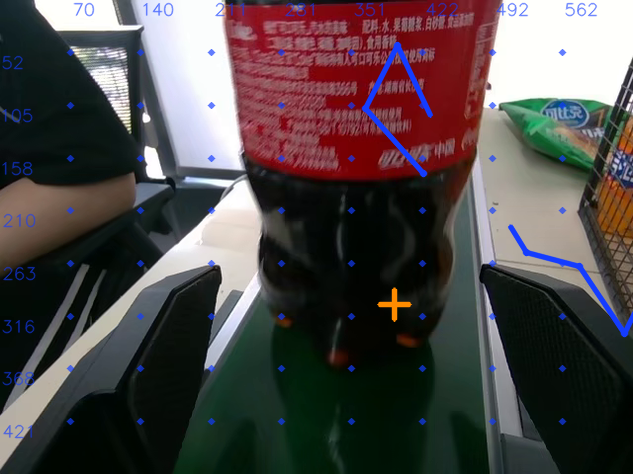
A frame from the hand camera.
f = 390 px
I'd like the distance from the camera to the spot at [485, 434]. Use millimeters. ~100 mm
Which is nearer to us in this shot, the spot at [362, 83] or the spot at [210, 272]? the spot at [362, 83]
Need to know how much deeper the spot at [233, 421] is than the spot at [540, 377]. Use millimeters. ~34 mm
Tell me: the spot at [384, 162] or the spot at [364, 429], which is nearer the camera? the spot at [384, 162]
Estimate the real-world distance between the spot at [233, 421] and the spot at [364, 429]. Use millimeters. ~37 mm
